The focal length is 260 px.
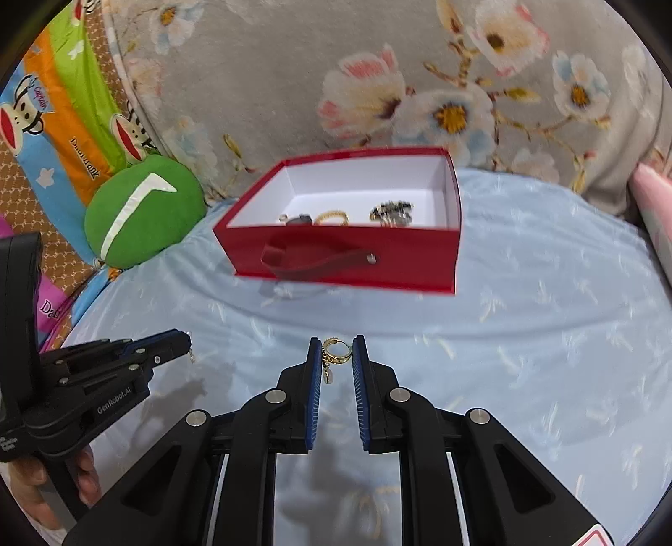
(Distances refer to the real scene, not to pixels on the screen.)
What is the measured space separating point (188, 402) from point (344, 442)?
0.560ft

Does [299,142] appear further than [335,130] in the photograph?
Yes

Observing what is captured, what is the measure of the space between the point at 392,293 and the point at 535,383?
0.195m

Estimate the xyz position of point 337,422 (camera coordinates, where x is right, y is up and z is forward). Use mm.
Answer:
(0, -118, 197)

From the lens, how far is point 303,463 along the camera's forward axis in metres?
0.171

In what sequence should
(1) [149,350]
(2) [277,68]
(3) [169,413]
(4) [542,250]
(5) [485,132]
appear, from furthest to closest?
1. (5) [485,132]
2. (2) [277,68]
3. (4) [542,250]
4. (3) [169,413]
5. (1) [149,350]

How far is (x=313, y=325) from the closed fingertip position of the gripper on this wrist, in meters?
0.158

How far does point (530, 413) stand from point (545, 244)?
295 millimetres

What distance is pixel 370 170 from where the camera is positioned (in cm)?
45.5

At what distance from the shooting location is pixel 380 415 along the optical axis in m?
0.069

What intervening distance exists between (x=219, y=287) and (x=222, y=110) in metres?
0.394

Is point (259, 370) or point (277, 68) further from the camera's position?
point (277, 68)

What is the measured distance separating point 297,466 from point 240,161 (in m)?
0.607

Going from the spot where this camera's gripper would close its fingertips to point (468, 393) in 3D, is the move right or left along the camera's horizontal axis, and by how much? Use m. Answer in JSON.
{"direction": "right", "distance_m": 0.113}

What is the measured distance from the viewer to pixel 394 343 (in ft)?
0.799

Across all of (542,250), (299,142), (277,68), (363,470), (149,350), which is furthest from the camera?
(299,142)

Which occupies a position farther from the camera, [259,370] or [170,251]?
[170,251]

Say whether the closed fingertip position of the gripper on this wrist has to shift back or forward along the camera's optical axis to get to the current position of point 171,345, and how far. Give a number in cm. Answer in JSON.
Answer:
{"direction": "forward", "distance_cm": 2.9}

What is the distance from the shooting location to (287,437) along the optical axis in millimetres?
61

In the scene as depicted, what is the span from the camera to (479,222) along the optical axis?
0.381m

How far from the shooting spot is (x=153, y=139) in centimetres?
51.3

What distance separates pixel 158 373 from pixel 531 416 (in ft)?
1.344

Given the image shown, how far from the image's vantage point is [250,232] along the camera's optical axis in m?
0.320

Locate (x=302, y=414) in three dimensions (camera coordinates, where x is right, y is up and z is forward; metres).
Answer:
(-0.010, -0.039, 0.069)

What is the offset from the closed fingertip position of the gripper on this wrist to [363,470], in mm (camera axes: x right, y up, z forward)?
(19, -108, 32)

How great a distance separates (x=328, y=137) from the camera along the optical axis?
48.3 cm

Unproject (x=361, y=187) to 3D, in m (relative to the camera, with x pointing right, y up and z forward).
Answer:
(0.048, 0.185, 0.490)
